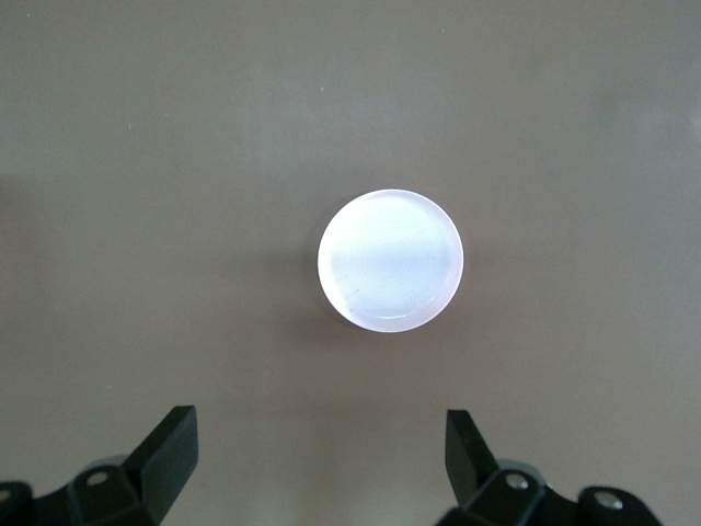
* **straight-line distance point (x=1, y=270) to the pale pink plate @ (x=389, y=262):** 506 mm
